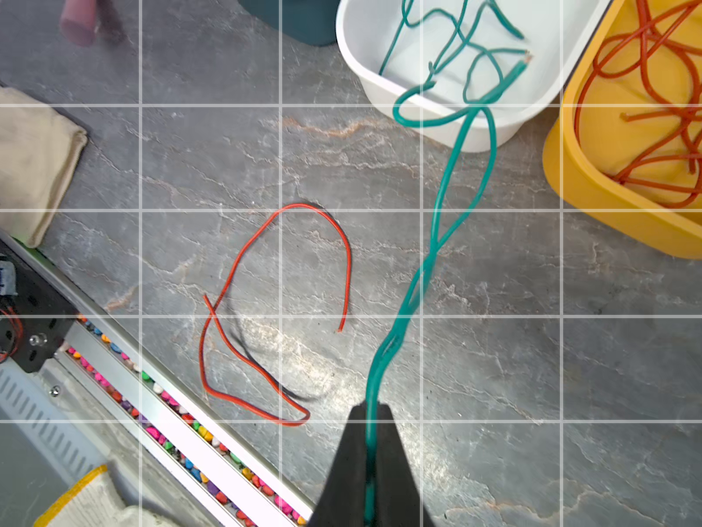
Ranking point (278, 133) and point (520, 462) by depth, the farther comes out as point (278, 133).
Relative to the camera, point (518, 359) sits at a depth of 22.2 cm.
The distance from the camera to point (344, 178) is 26.7 cm.
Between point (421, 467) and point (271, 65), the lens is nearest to point (421, 467).
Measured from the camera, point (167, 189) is 30.9 cm away.
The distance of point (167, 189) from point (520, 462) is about 38.6 cm.
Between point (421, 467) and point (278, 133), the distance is 29.8 cm.
